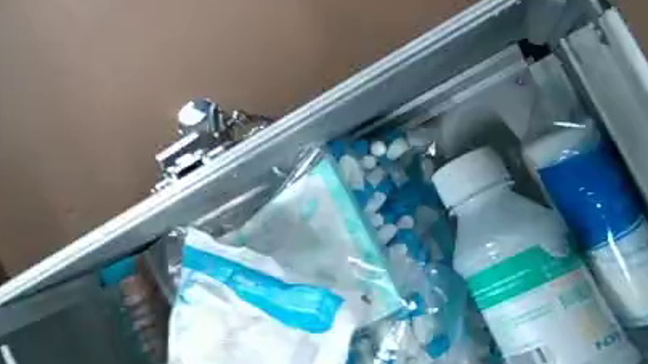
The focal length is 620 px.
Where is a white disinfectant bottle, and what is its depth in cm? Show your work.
Location: (563, 343)
Edges: (475, 300), (572, 249)
Size in pixels = sqrt((572 - 475)^2 + (300 - 249)^2) = 110 px
Real size ≈ 4.0 cm
Distance from the camera = focal length * real size / size in pixels = 620 * 4.0 / 110 = 22.5 cm
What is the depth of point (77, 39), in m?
0.35
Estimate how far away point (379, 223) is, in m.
0.26
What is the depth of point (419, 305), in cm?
25.1
